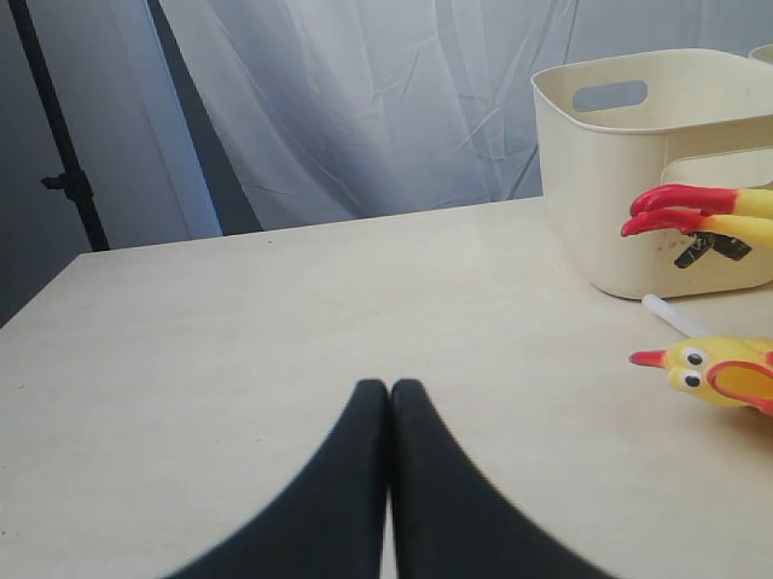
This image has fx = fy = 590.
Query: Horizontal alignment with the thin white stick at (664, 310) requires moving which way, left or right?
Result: Going by the photo, right.
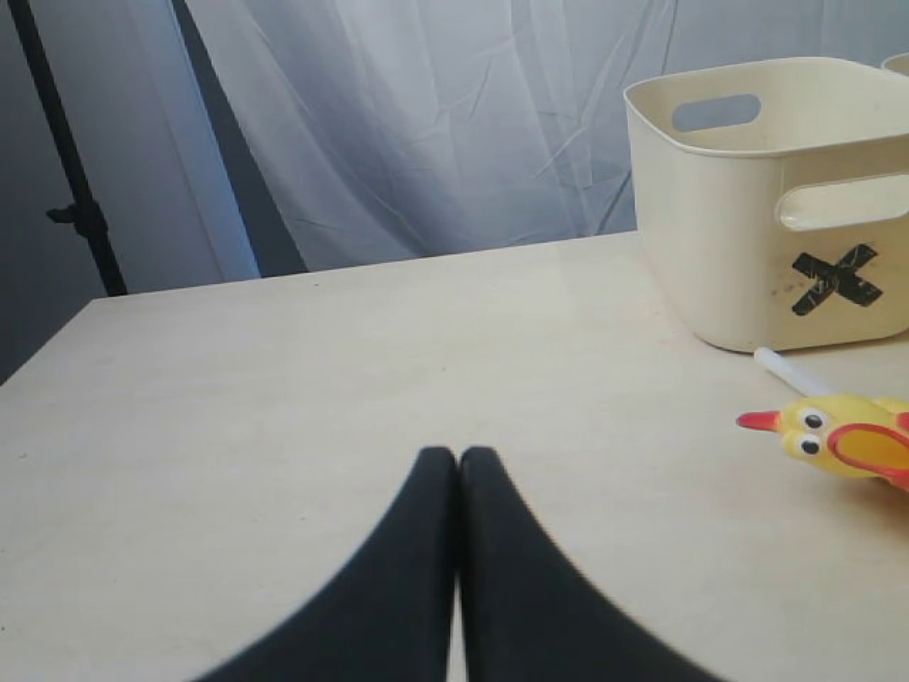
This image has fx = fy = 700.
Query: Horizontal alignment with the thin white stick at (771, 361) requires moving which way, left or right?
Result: Going by the photo, right.
